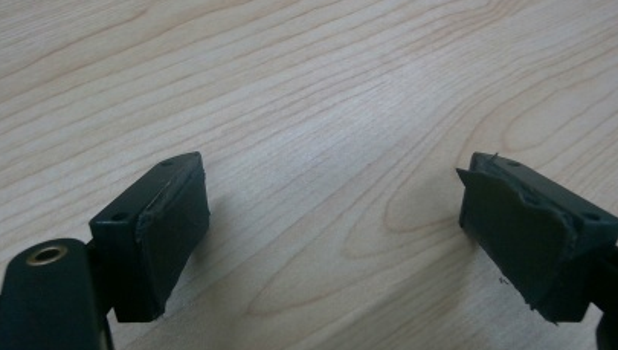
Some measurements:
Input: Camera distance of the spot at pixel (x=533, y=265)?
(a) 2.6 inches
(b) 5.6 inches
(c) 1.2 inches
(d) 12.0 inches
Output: a
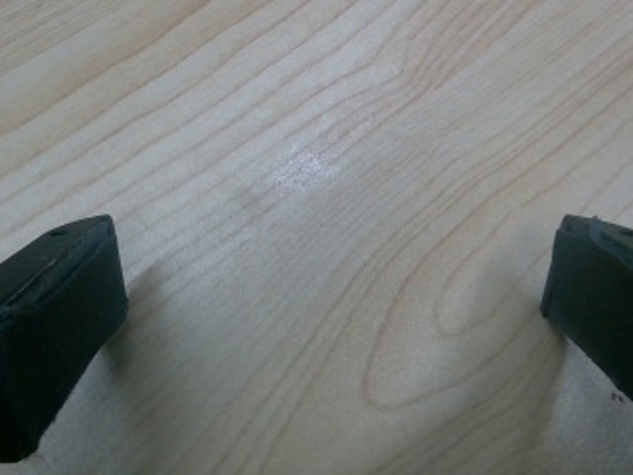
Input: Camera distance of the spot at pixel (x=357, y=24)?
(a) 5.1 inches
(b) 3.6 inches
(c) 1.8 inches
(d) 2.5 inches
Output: a
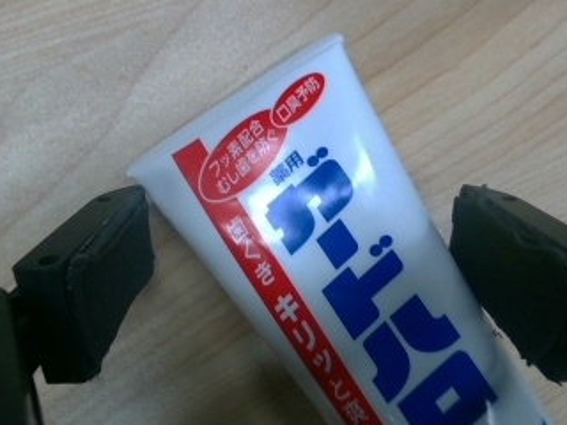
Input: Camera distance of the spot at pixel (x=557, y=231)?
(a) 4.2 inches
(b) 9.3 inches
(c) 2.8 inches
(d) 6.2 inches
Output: c
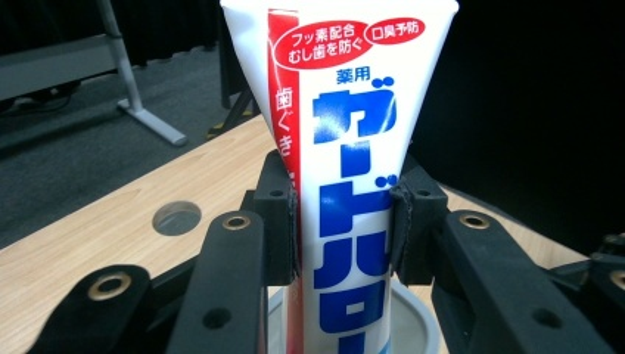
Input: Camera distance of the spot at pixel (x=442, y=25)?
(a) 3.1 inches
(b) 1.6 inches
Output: a
